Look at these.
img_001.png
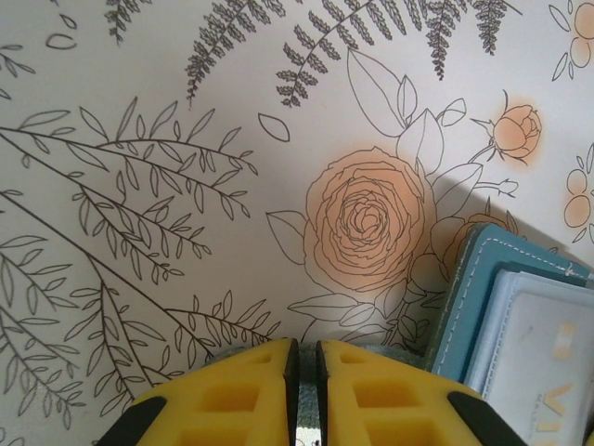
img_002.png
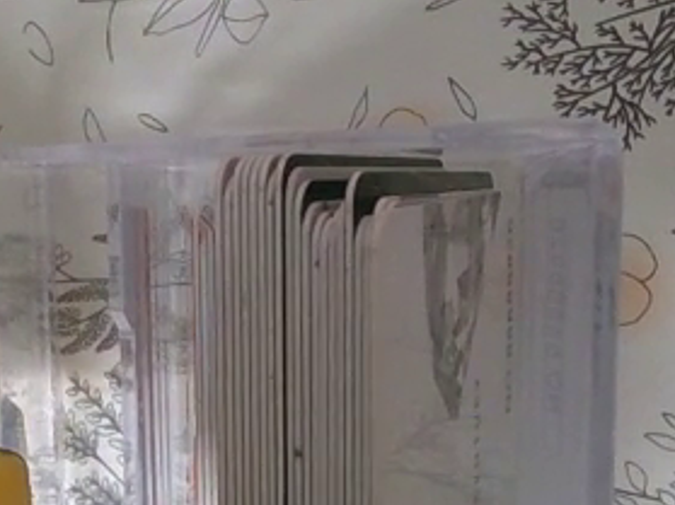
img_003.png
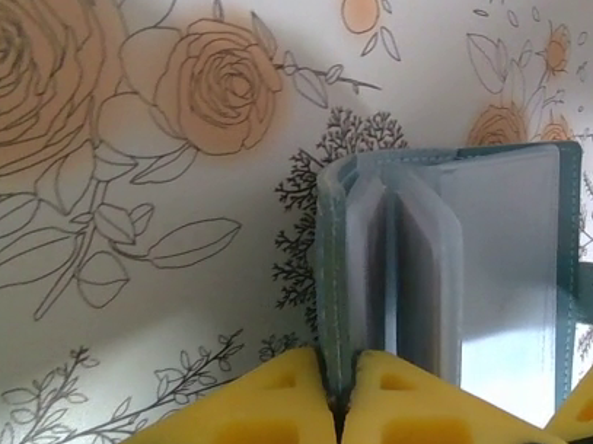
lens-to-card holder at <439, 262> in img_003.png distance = 99 mm
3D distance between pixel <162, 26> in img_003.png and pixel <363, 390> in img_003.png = 70 mm
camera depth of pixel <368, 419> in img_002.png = 85 mm
